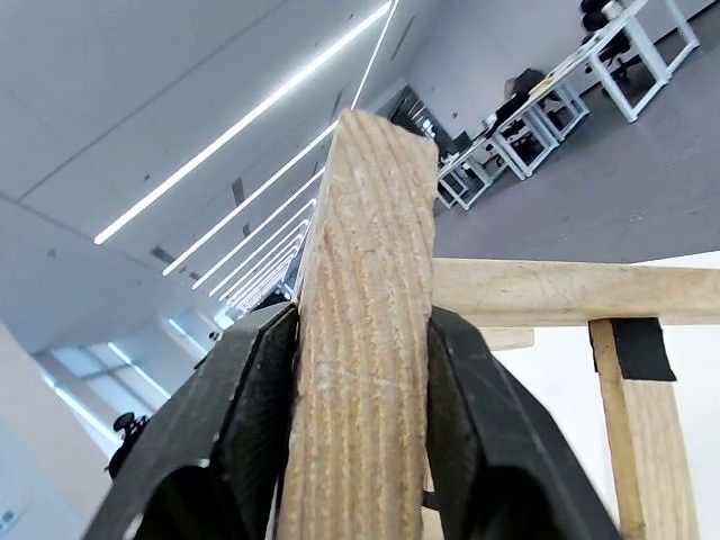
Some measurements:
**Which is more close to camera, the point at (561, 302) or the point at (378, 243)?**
the point at (378, 243)

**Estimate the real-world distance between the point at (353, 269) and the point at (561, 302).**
9.5 centimetres

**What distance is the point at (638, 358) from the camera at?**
13.9 centimetres

